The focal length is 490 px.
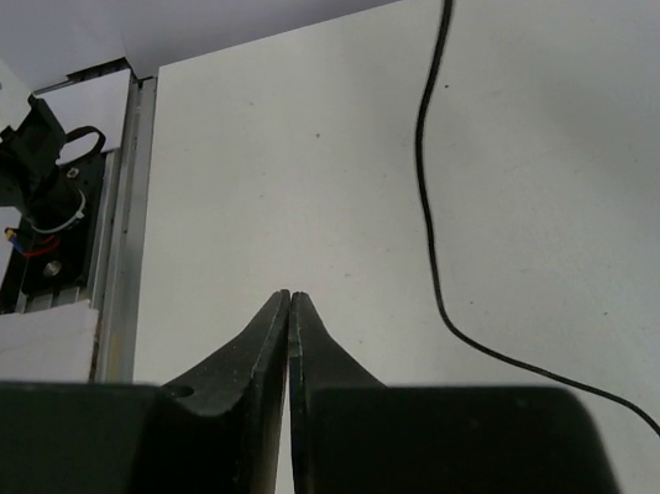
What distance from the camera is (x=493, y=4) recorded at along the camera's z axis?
0.667m

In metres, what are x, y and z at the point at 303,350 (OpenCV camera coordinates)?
(-0.005, 0.021, 0.097)

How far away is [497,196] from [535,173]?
48 mm

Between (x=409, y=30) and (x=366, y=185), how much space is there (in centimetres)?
29.2

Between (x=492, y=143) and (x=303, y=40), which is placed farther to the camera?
(x=303, y=40)

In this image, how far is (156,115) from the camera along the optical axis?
25.56 inches

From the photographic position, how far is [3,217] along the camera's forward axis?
0.576 m

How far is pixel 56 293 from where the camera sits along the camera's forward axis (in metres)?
0.488

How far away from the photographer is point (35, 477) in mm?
31

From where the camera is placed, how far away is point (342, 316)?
41.6cm

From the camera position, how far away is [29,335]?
0.461 meters

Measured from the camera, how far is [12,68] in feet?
2.341

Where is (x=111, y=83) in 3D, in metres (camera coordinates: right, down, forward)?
(-0.329, -0.246, 0.713)

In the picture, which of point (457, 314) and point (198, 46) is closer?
point (457, 314)

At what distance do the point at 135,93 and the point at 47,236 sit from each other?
0.934 ft

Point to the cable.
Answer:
[424, 194]

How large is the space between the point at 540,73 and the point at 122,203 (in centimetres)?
50.7

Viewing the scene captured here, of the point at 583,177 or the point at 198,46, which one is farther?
the point at 198,46
